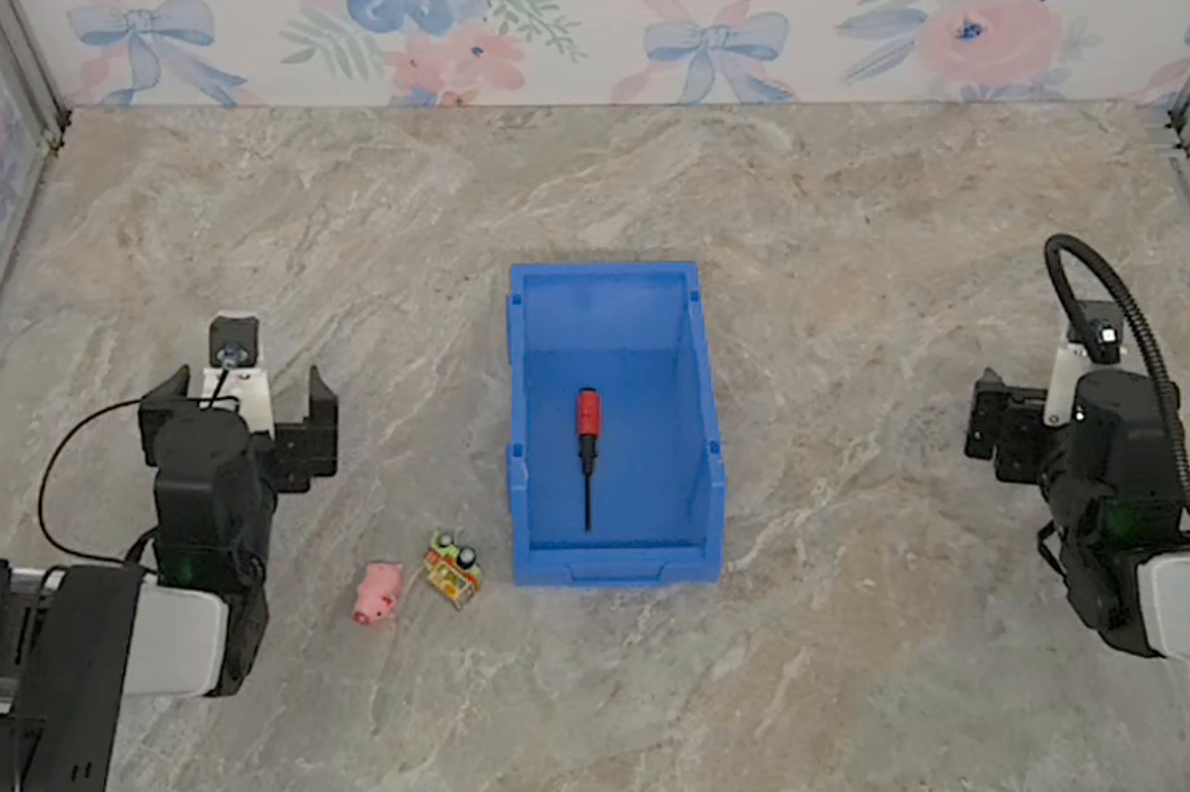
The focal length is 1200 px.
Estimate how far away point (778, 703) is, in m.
0.863
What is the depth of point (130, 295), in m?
1.091
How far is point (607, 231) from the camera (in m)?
1.137
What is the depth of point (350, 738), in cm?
84.5
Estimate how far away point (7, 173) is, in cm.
120.2
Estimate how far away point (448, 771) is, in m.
0.833
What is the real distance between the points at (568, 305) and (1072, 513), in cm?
47.7
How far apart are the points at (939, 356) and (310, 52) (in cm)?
67.0
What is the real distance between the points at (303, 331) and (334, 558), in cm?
21.8
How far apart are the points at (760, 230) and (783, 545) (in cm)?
31.7
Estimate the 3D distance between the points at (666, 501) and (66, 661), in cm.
55.9
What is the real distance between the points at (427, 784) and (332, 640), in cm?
12.7
